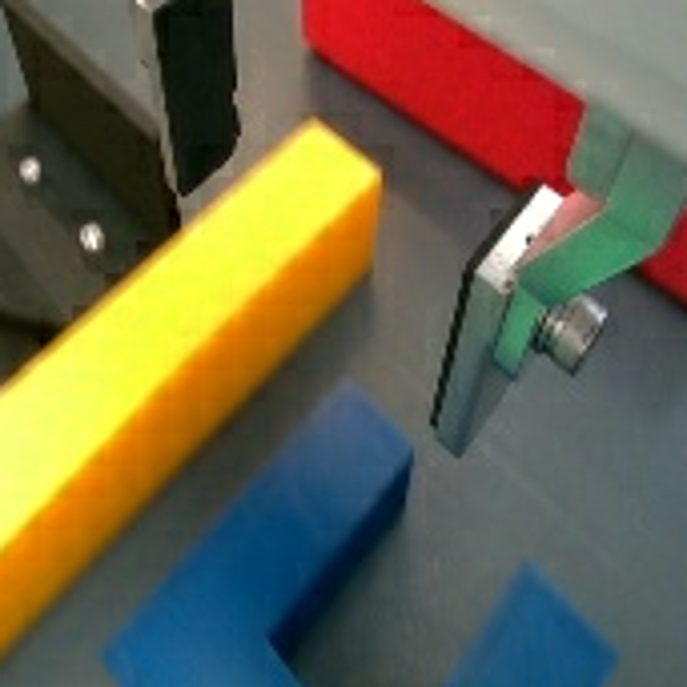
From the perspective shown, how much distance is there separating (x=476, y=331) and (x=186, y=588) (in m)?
0.109

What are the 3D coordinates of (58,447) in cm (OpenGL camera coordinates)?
(-8.8, -2.4, -18.6)

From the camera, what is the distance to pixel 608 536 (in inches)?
8.69

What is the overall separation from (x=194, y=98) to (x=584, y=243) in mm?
94

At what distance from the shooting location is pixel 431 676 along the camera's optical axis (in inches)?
7.66

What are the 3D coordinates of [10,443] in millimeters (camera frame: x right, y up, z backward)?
(-104, -23, -185)

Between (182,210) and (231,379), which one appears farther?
(182,210)

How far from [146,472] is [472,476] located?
0.116 metres

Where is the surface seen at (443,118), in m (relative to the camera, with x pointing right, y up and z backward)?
(0.047, 0.080, -0.311)

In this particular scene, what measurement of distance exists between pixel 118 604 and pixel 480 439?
13.7 centimetres

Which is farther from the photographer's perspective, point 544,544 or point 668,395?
point 668,395

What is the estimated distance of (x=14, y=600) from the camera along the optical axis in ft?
0.603

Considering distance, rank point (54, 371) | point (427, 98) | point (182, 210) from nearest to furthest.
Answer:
point (54, 371)
point (182, 210)
point (427, 98)

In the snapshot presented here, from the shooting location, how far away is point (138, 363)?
0.202 meters

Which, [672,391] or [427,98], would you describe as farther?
[427,98]

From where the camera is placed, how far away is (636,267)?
27.5cm

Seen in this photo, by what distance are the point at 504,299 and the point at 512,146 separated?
0.680 ft

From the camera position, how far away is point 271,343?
0.788ft

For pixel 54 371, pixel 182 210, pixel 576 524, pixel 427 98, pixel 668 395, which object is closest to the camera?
pixel 54 371

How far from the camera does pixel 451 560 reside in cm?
21.4

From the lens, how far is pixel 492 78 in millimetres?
283

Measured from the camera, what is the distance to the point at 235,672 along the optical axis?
16.3cm

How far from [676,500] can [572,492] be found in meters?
0.036
